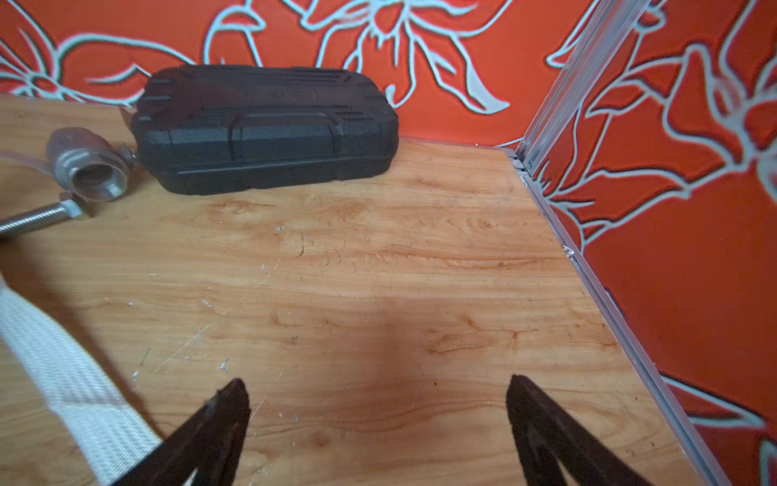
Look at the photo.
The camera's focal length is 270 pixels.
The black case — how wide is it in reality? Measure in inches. 5.4 in
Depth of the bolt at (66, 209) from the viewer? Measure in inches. 8.7 in
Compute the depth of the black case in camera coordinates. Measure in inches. 9.4 in
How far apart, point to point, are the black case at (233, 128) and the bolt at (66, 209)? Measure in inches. 5.8 in
